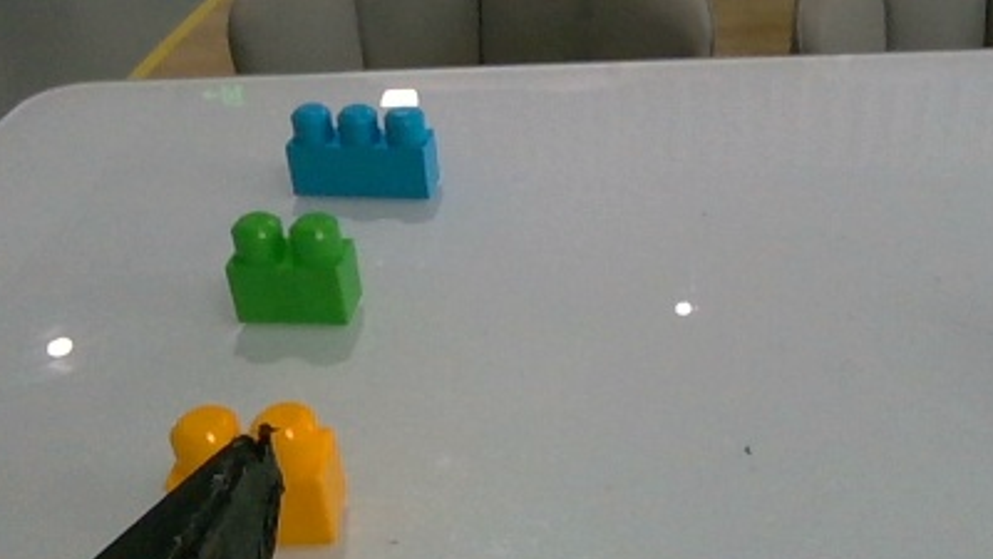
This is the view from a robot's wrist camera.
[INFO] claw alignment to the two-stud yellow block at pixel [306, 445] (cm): left: 11.1, down: 21.0
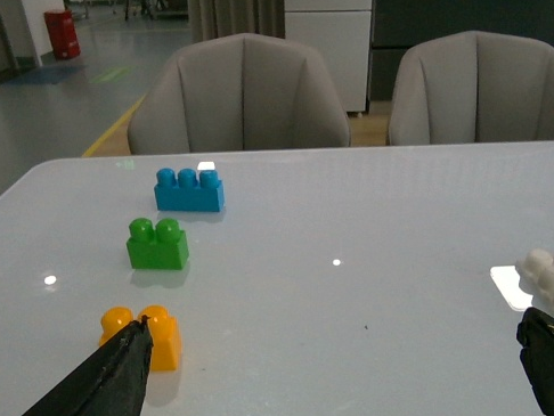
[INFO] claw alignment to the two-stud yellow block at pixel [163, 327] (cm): left: 11.1, down: 21.2
